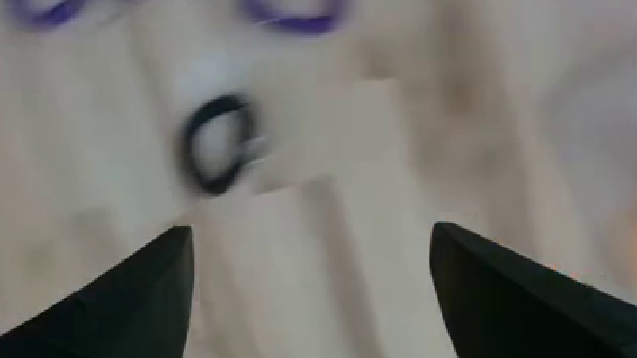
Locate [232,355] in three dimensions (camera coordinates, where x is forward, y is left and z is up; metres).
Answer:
(0.316, 0.053, -0.108)

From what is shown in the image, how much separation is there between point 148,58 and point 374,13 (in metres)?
0.125

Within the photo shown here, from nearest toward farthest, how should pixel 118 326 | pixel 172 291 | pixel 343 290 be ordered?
pixel 118 326 < pixel 172 291 < pixel 343 290

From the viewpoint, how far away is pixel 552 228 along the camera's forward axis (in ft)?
0.999

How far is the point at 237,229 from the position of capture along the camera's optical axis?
11.80 inches

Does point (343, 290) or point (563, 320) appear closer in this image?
point (563, 320)

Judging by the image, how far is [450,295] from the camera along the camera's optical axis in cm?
10.1

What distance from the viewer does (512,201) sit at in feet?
0.986

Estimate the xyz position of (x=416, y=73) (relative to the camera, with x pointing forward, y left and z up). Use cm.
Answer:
(28.4, -5.3, 5.7)

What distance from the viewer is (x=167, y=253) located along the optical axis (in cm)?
8.9

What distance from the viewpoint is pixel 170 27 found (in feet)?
0.899

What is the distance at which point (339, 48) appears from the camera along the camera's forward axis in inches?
11.00

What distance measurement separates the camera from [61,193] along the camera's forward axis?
292mm

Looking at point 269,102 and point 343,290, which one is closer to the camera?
point 269,102

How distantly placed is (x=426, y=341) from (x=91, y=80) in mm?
247

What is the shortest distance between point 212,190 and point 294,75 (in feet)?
0.262

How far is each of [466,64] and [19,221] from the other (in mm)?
272
